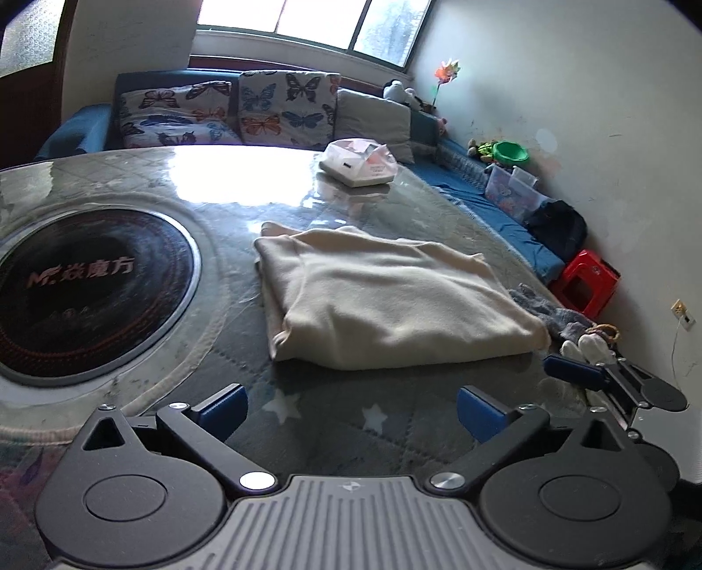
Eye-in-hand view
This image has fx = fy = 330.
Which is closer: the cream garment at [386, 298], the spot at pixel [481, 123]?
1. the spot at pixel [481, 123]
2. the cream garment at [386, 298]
2. the cream garment at [386, 298]
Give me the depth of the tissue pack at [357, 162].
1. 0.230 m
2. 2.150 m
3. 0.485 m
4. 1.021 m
3. 0.485 m
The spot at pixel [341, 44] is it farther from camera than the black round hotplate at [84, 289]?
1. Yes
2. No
1. Yes
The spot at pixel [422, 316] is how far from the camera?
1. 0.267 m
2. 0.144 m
1. 0.267 m
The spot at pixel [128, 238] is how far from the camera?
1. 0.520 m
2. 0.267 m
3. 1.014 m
2. 0.267 m
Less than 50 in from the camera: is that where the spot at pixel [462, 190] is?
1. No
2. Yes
1. No
